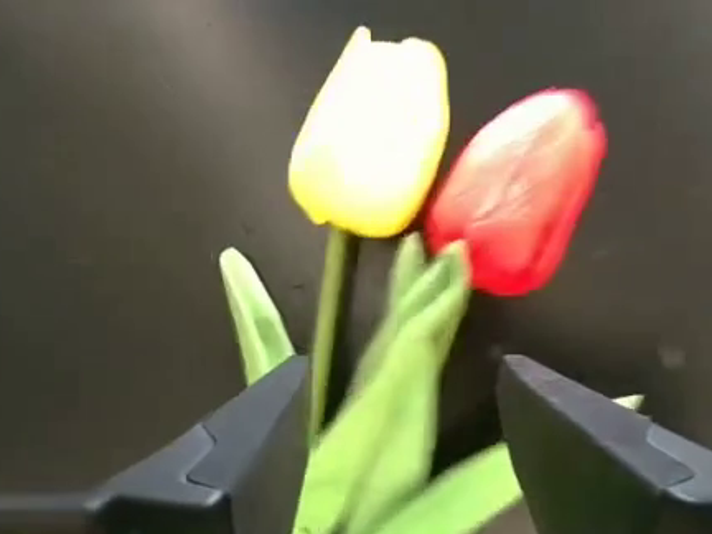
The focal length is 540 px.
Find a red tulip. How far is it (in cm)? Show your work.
Location: (519, 185)
Endpoints: (473, 283), (561, 89)
Apparent span = √((561 − 473)² + (283 − 89)²) = 213 px
Actual span ≈ 4.4 cm
Distance = focal length × actual span ÷ apparent span = 540 × 4.4 ÷ 213 = 11.2 cm
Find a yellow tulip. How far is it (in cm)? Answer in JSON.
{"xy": [371, 135], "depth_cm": 11.5}
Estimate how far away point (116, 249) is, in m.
0.15
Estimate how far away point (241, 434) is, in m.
0.07
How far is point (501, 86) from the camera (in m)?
0.14
